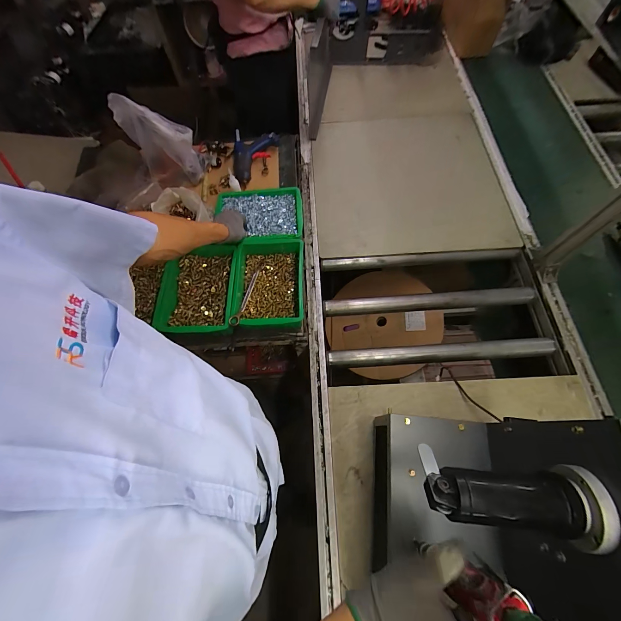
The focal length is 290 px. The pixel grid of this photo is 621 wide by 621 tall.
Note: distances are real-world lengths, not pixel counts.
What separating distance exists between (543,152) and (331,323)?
1.025m

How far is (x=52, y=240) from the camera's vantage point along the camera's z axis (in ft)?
0.904

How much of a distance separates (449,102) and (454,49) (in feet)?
1.432

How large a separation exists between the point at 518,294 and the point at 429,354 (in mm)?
323

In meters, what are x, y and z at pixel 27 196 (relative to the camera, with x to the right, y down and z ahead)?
(-0.232, -0.093, 0.238)

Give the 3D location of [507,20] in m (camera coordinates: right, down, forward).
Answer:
(0.911, -1.340, 1.339)

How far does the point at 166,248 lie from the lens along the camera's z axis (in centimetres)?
47.8

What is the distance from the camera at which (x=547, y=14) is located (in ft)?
3.960

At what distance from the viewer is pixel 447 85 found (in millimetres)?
1177

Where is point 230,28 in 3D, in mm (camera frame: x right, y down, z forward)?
(-297, -1044, 1074)

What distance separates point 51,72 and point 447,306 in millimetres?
2563

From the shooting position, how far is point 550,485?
0.960 ft

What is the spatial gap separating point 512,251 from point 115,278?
99.9cm

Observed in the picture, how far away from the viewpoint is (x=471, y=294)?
816 mm

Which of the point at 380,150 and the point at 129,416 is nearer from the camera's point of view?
the point at 129,416

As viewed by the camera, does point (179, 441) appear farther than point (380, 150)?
No

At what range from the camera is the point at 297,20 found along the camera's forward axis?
4.575 ft

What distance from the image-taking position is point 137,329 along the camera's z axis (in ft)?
0.880

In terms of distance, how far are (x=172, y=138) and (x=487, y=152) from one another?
3.416ft

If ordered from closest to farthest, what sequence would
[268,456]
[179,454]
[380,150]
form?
[179,454]
[268,456]
[380,150]

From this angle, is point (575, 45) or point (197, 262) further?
point (575, 45)

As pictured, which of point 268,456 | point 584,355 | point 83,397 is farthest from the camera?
point 584,355

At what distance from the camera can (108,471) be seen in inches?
7.06
